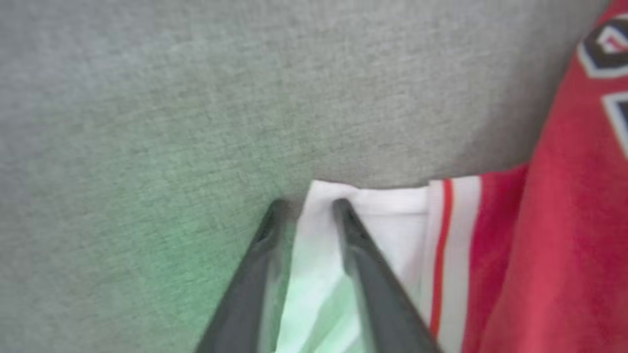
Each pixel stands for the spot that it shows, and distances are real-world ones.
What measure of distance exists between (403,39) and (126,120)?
9.0 cm

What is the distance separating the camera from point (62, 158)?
7.3cm

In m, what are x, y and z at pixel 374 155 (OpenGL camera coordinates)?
(0.022, 0.005, -0.087)

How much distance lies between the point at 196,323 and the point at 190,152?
7.1cm

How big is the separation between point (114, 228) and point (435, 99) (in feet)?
0.392

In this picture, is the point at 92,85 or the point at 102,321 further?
the point at 102,321

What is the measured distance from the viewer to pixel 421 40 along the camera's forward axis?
77mm

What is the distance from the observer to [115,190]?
77 mm

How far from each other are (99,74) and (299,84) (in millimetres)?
59

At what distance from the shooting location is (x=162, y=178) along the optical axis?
77 millimetres

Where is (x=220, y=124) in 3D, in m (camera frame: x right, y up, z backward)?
(-0.028, 0.014, -0.074)

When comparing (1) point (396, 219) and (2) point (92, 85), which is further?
(1) point (396, 219)

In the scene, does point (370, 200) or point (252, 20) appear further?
point (370, 200)

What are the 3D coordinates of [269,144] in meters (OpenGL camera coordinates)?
(-0.014, 0.008, -0.077)

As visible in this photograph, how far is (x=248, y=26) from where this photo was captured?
2.64 inches

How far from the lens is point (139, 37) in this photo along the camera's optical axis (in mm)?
66

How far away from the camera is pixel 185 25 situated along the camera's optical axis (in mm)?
66

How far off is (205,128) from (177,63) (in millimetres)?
20

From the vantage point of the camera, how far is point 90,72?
67 mm

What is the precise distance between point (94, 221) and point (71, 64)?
5.0cm

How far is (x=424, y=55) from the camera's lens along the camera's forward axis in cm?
7.9
